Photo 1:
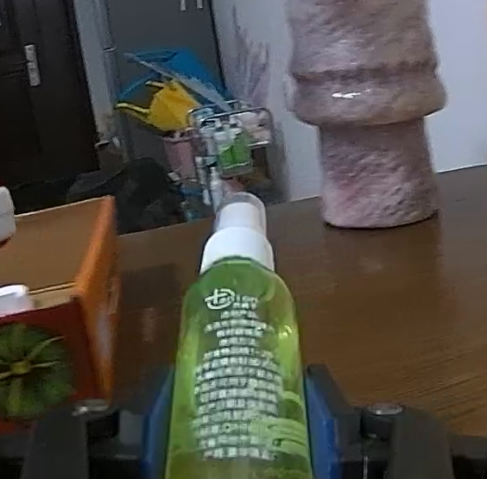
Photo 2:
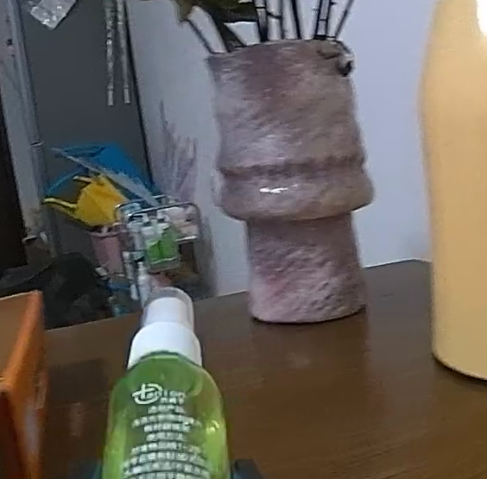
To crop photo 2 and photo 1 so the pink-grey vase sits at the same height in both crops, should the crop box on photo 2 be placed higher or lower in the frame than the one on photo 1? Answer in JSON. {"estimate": "lower"}
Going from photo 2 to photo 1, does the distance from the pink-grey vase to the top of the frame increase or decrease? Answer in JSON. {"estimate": "decrease"}
